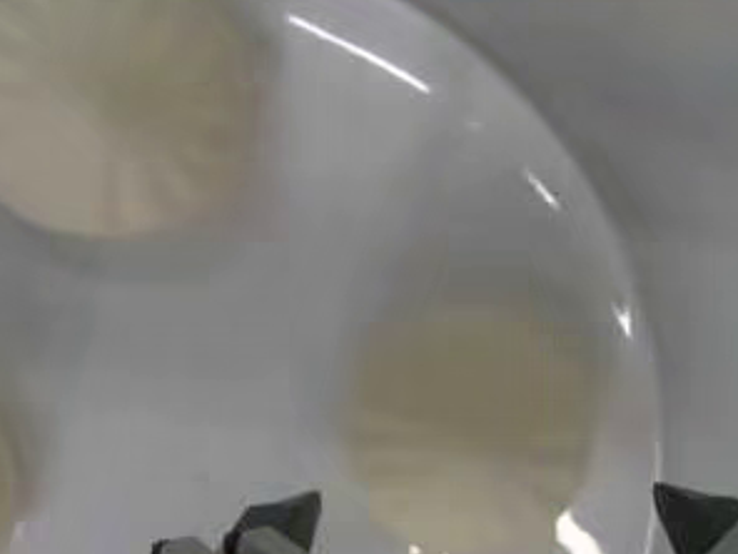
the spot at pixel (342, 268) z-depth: 0.265 meters
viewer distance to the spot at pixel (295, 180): 0.262 meters
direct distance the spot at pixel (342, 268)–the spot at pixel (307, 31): 0.072 meters
